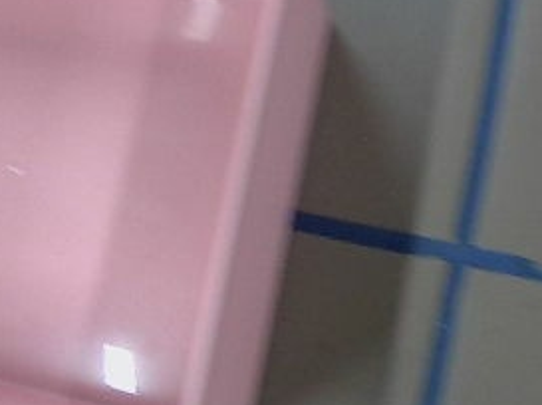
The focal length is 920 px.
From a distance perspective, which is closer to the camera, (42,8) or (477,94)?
(477,94)

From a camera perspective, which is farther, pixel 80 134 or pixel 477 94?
pixel 80 134

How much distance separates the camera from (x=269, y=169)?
393 mm

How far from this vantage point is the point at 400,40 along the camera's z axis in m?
0.460

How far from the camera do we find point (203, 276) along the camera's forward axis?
1.521 feet

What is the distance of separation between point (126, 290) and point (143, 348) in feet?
0.101

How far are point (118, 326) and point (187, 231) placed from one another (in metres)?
0.059

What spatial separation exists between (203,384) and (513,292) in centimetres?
15.6

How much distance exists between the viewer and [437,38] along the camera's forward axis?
454 millimetres

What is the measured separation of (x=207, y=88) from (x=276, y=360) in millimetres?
144

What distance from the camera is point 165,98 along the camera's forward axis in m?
0.487

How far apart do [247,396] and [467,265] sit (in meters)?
0.120

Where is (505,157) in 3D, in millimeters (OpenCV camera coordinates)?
(112, -21, 434)

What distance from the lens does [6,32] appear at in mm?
519

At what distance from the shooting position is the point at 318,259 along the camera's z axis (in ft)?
1.480

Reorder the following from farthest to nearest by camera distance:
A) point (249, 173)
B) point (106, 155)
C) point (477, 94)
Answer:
point (106, 155), point (477, 94), point (249, 173)

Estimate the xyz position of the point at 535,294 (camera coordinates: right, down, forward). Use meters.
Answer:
(0.122, 0.043, 0.419)

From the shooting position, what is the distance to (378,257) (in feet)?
1.453

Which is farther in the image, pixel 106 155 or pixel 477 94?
pixel 106 155

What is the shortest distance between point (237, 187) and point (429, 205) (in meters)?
0.122

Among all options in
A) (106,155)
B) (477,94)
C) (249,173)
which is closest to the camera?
(249,173)

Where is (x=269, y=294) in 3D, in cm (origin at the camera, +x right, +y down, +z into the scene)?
(-0.1, 4.3, 43.6)

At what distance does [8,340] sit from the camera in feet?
1.596
